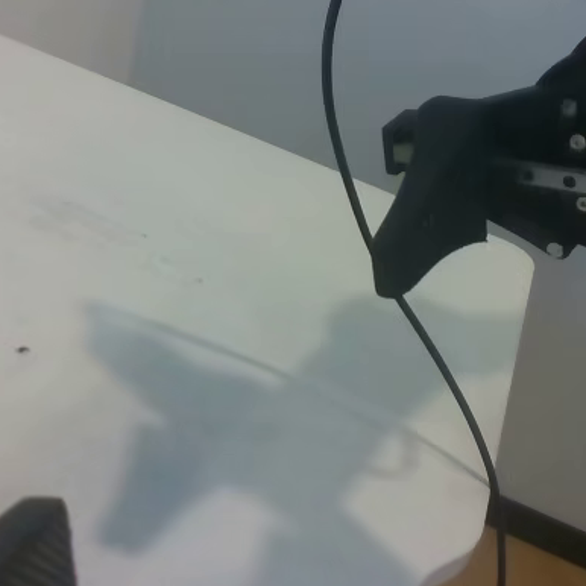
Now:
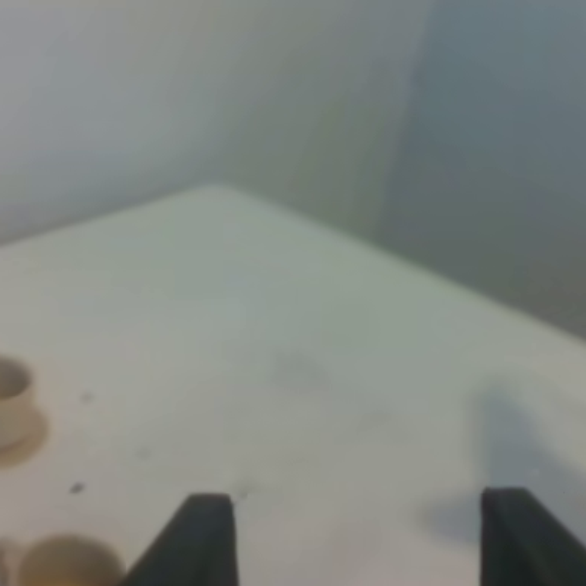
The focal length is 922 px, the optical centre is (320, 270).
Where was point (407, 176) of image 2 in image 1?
[167, 19]
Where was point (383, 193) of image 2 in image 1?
[141, 39]
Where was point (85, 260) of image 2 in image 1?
out of view
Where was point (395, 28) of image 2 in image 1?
out of view
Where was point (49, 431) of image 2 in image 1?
out of view
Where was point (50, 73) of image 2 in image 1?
out of view
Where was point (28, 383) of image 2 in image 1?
out of view
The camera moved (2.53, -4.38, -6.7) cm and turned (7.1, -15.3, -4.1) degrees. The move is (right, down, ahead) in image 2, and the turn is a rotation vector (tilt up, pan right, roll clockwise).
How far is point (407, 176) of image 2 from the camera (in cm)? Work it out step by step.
In image 1: (167, 19)
Lens distortion: small
Without the rotation = (167, 19) rotated by (-7.1, 15.3, 4.1) degrees = (430, 139)
Shift in y = 139 - 176 = -37 px
Pixels from centre = 139 - 270 = -131 px
Depth = (focal length * move down - pixels from centre * move ahead) / shift = (922 * (-4.38) - (-131) * (-6.7)) / (-37) = (-4038.36 - 877.7) / (-37) = -4916.06 / (-37) = 132.9 cm
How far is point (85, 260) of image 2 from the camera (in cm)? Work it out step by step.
In image 1: out of view, so can't triangulate
Depth: about 75.4 cm
